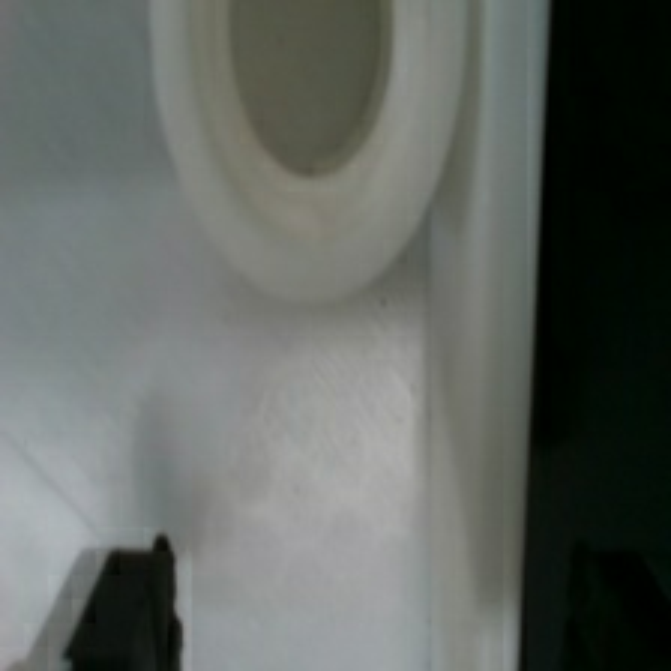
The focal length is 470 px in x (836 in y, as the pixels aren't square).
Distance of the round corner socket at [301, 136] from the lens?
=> I'd estimate 8.4 cm.
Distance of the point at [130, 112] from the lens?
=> I'd estimate 8.3 cm.
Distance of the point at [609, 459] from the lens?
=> I'd estimate 8.9 cm.
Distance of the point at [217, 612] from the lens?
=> I'd estimate 10.4 cm.
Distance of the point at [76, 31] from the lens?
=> I'd estimate 8.0 cm.
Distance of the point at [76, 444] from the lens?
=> I'd estimate 9.5 cm.
